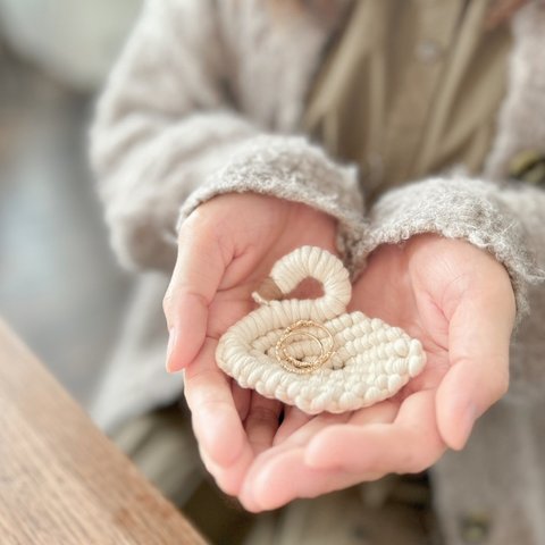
The distance from the camera to the gold wire ring @ [301, 363] is 45.6 cm.
The camera sees the surface at [543, 231] at a depth of 49.3 cm.
The surface at [443, 346] is at a depth of 44.4 cm.
The surface at [412, 285] sits 46.6 cm from the camera.
Relative to the camera, the surface at [83, 428] sits at a depth of 45.1 cm.
In the real scene, the gold wire ring @ [301, 363] and the surface at [83, 428] are separated by 8.8 cm, point to point.
